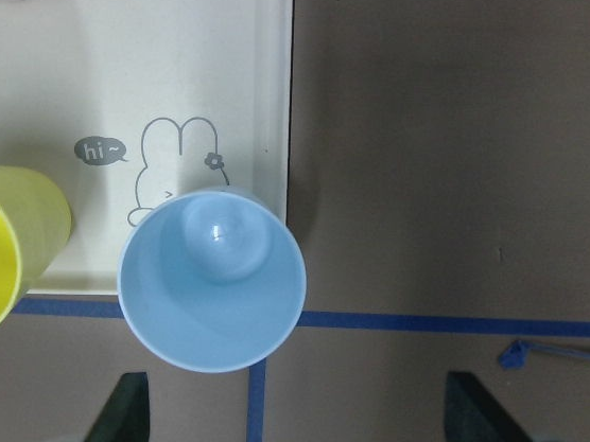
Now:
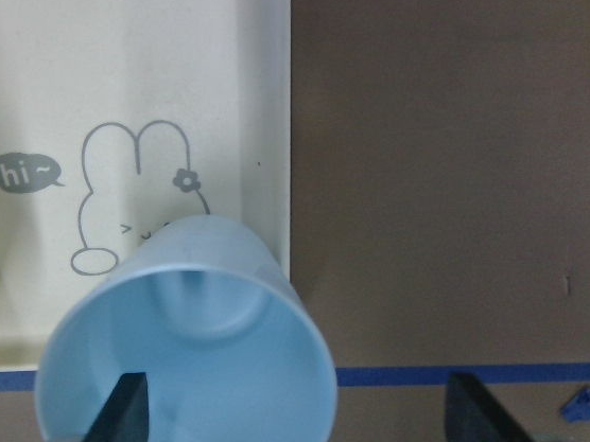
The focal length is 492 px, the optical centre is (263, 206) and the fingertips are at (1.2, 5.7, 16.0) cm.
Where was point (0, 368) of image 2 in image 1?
[73, 292]
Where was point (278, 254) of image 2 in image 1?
[278, 214]
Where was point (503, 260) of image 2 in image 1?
[450, 232]
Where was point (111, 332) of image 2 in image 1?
[158, 258]
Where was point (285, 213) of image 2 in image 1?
[284, 185]
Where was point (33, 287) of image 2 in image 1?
[99, 236]
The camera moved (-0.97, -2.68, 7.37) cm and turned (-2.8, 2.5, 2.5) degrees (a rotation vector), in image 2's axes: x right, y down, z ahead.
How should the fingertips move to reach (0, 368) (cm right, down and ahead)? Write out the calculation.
Same point in image 1: (73, 292)
Lens distortion: small
Without the rotation = (73, 292) rotated by (2.8, -2.5, -2.5) degrees = (53, 277)
Shift in y = 277 − 368 = -91 px
Pixels from centre = 277 − 206 = 71 px
Depth = (focal length × move down − pixels from centre × move ahead) ÷ shift = (492 × (-2.68) − 71 × 7.37) ÷ (-91) = (-1318.56 − 523.27) ÷ (-91) = -1841.83 ÷ (-91) = 20.2 cm
Right of the camera = (x − centre x) × depth ÷ focal length = (0 − 263) × 20.2 ÷ 492 = -10.8 cm
Down from the camera = (y − centre y) × depth ÷ focal length = (368 − 206) × 20.2 ÷ 492 = 6.7 cm
From the fingertips = (right, down, depth) − fingertips = (-10.8, 6.7, 20.2) − (1.2, 5.7, 16.0) = (-12.0, 1.0, 4.2) cm
Would closing now pinch that exact spot? no
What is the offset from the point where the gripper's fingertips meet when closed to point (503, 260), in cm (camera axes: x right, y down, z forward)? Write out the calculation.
Same point in image 1: (450, 232)
Lens distortion: small
Without the rotation = (450, 232) rotated by (2.8, -2.5, -2.5) degrees = (426, 200)
Shift in x = 426 − 503 = -77 px
Pixels from centre = 426 − 263 = 163 px
Depth = (focal length × move right − pixels from centre × move ahead) ÷ shift = (492 × (-0.97) − 163 × 7.37) ÷ (-77) = (-477.24 − 1201.31) ÷ (-77) = -1678.55 ÷ (-77) = 21.8 cm
Right of the camera = (x − centre x) × depth ÷ focal length = (503 − 263) × 21.8 ÷ 492 = 10.6 cm
Down from the camera = (y − centre y) × depth ÷ focal length = (260 − 206) × 21.8 ÷ 492 = 2.4 cm
From the fingertips = (right, down, depth) − fingertips = (10.6, 2.4, 21.8) − (1.2, 5.7, 16.0) = (9.4, -3.3, 5.8) cm
Would closing now pinch that exact spot? no
